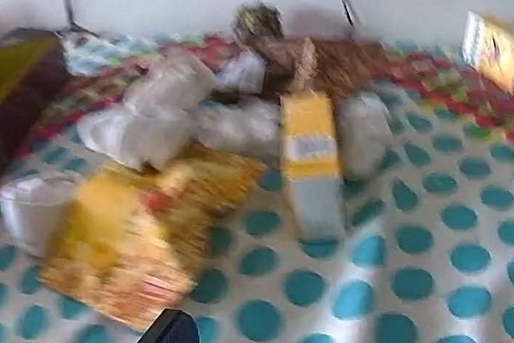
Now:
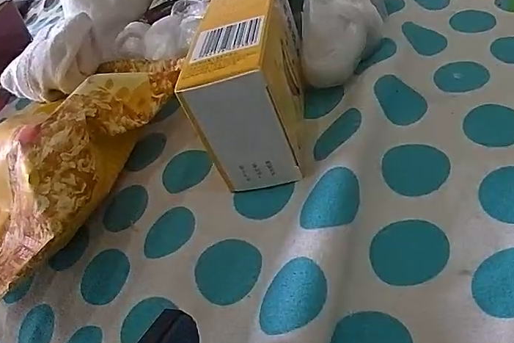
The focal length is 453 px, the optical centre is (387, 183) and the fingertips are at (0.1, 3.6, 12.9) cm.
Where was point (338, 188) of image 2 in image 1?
[375, 244]
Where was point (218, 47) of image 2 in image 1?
[306, 154]
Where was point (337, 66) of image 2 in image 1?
[367, 169]
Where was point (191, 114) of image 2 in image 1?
[285, 194]
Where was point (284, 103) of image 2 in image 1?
[343, 192]
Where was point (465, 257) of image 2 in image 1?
[443, 288]
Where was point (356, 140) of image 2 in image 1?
[381, 218]
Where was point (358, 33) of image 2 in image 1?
[382, 150]
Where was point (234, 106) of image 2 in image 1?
[319, 193]
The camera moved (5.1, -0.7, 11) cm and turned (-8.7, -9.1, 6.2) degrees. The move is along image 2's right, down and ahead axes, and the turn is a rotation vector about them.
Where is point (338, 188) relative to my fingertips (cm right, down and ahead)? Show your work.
Match in image 1: (375, 244)
Lens distortion: small
Corrected for the turn = (375, 244) rotated by (8.7, 9.1, -6.2) degrees = (450, 172)
Disparity in x = 450 − 338 = 112 px
Pixels from centre = 450 − 387 = 63 px
Depth = (focal length × move right − pixels from centre × move ahead) ÷ disparity = (453 × 5.1 − 63 × 11) ÷ 112 = (2310.3 − 693) ÷ 112 = 1617.3 ÷ 112 = 14.4 cm
Right of the camera = (x − centre x) × depth ÷ focal length = (338 − 387) × 14.4 ÷ 453 = -1.6 cm
Down from the camera = (y − centre y) × depth ÷ focal length = (188 − 183) × 14.4 ÷ 453 = 0.2 cm
Offset = (right, down, depth) − fingertips = (-1.6, 0.2, 14.4) − (0.1, 3.6, 12.9) = (-1.7, -3.4, 1.5) cm
Is that point where the fingertips would close? no
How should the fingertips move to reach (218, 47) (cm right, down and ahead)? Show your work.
Match in image 1: (306, 154)
Lens distortion: too large to triangulate
Estimated depth ≈ 14.0 cm
Right of the camera ≈ -5.7 cm
Down from the camera ≈ -4.6 cm
Offset = (right, down, depth) − fingertips = (-5.7, -4.6, 14.0) − (0.1, 3.6, 12.9) = (-5.8, -8.2, 1.1) cm
Is that point where the fingertips would close? no
